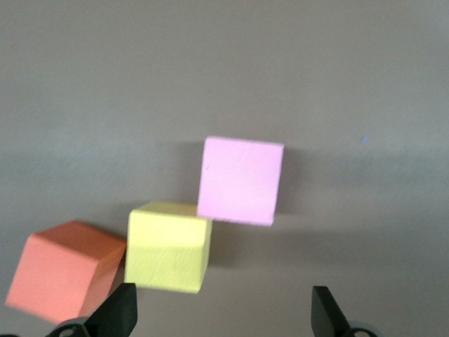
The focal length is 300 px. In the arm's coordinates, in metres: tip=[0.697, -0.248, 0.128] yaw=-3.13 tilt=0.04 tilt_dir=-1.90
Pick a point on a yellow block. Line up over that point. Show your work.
Yellow block: pixel (168, 248)
Going straight down, the gripper lands at: (231, 244)
Gap right in the image ≈ -0.047 m
Gap up in the image ≈ 0.013 m
Image right, in the arm's axes = (cos(yaw), sin(yaw)) = (cos(-3.13), sin(-3.13)) = (-1.000, -0.012)
Image up, in the arm's axes = (-sin(yaw), cos(yaw)) = (0.012, -1.000)
Move = gap right * image right + gap up * image up = -0.047 * (-1.000, -0.012) + 0.013 * (0.012, -1.000) = (0.047, -0.012) m
Target = tip + move = (0.697, -0.248) + (0.047, -0.012) = (0.744, -0.260) m
Distance to move = sqrt(0.047^2 + (-0.012)^2) = 0.049 m
Lined up to begin with (within 0.02 m)? 0.049 >= 0.02, so no
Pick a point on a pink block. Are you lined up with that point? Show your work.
Pink block: pixel (239, 169)
Going straight down, the gripper lands at: (231, 244)
Gap right in the image ≈ 0.010 m
Gap up in the image ≈ 0.073 m
Image right, in the arm's axes = (cos(yaw), sin(yaw)) = (cos(-3.13), sin(-3.13)) = (-1.000, -0.012)
Image up, in the arm's axes = (-sin(yaw), cos(yaw)) = (0.012, -1.000)
Move = gap right * image right + gap up * image up = 0.010 * (-1.000, -0.012) + 0.073 * (0.012, -1.000) = (-0.009, -0.073) m
Target = tip + move = (0.697, -0.248) + (-0.009, -0.073) = (0.688, -0.321) m
Distance to move = sqrt((-0.009)^2 + (-0.073)^2) = 0.074 m
Lined up (within 0.02 m)? 0.074 >= 0.02, so no
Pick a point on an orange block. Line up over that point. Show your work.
Orange block: pixel (68, 262)
Going straight down, the gripper lands at: (231, 244)
Gap right in the image ≈ -0.128 m
Gap up in the image ≈ 0.001 m
Image right, in the arm's axes = (cos(yaw), sin(yaw)) = (cos(-3.13), sin(-3.13)) = (-1.000, -0.012)
Image up, in the arm's axes = (-sin(yaw), cos(yaw)) = (0.012, -1.000)
Move = gap right * image right + gap up * image up = -0.128 * (-1.000, -0.012) + 0.001 * (0.012, -1.000) = (0.128, 0.001) m
Target = tip + move = (0.697, -0.248) + (0.128, 0.001) = (0.825, -0.247) m
Distance to move = sqrt(0.128^2 + 0.001^2) = 0.128 m
Lined up to begin with (within 0.02 m)? 0.128 >= 0.02, so no
